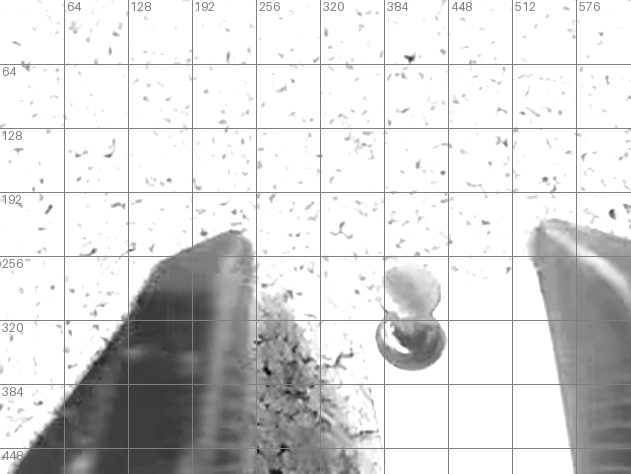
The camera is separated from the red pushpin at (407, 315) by 10 cm.
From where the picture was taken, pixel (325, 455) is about 10 cm away.
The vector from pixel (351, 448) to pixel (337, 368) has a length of 1 cm.
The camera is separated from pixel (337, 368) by 11 cm.
